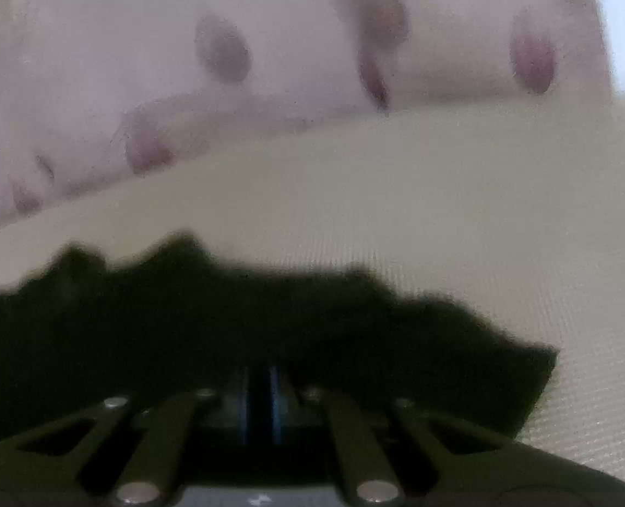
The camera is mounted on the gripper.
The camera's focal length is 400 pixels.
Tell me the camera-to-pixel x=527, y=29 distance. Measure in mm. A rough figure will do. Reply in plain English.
Roughly 304 millimetres from the viewpoint.
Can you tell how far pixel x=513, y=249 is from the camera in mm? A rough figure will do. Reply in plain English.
Maybe 203 millimetres.
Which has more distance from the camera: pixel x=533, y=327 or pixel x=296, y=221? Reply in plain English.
The farther one is pixel x=296, y=221.
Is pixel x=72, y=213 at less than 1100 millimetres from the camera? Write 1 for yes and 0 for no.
1
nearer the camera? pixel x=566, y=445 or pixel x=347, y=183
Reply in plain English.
Pixel x=566, y=445 is closer to the camera.
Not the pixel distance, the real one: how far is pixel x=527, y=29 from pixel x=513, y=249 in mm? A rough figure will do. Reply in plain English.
Straight line: 253 millimetres.
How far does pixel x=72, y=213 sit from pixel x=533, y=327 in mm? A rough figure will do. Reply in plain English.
Close to 494 millimetres.
